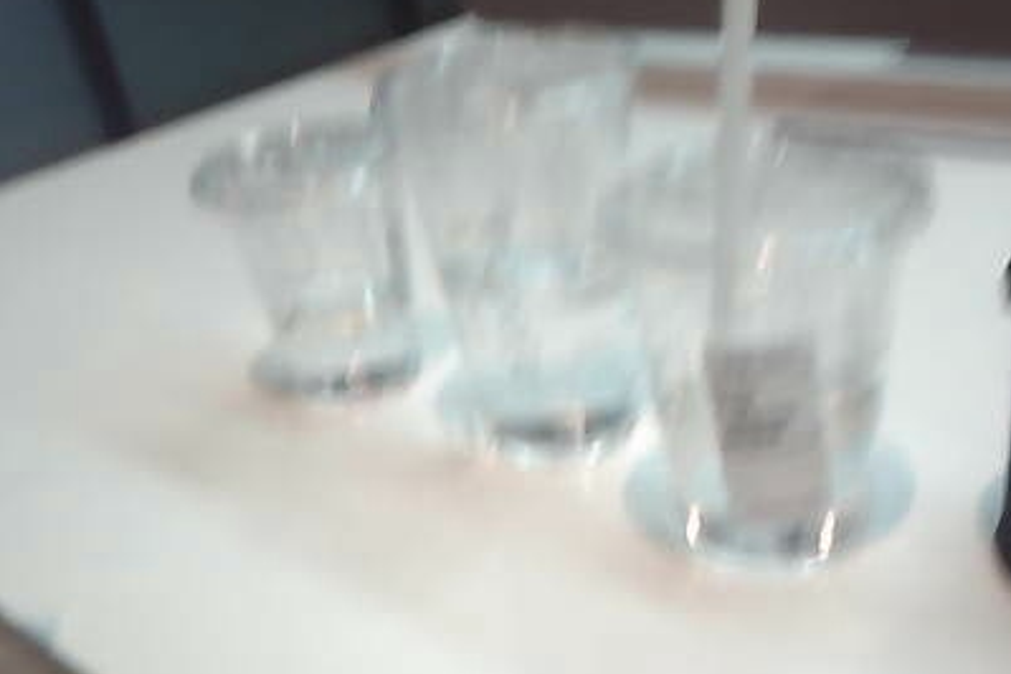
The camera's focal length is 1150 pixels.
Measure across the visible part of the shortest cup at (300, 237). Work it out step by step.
Real size ≈ 12.1 cm
Endpoints: (280, 126), (330, 397)
Apparent size = √((330 - 280)² + (397 - 126)²) = 276 px
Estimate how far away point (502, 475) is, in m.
0.454
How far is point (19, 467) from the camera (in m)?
0.513
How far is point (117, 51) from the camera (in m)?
2.546
